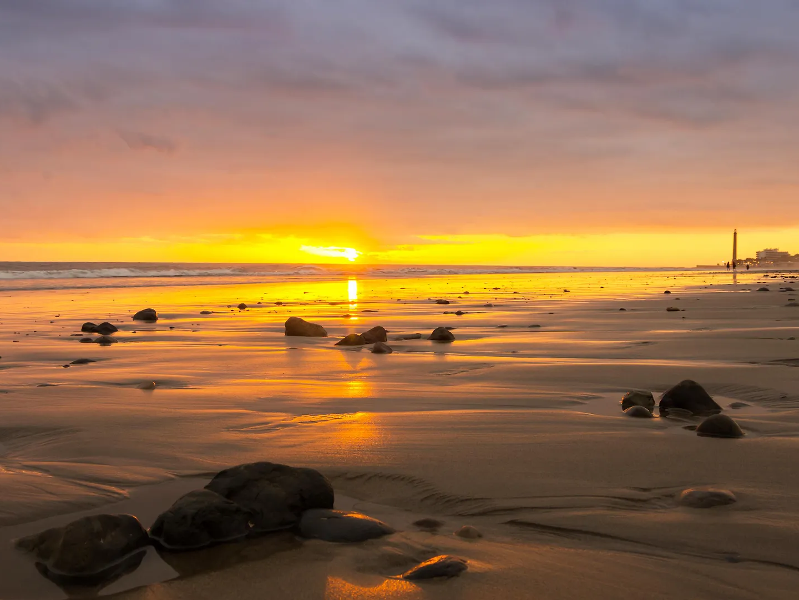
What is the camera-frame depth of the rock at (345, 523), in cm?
209.0
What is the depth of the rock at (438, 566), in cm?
177.8
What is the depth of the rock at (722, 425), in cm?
302.7
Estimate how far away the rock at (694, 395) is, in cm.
357.6
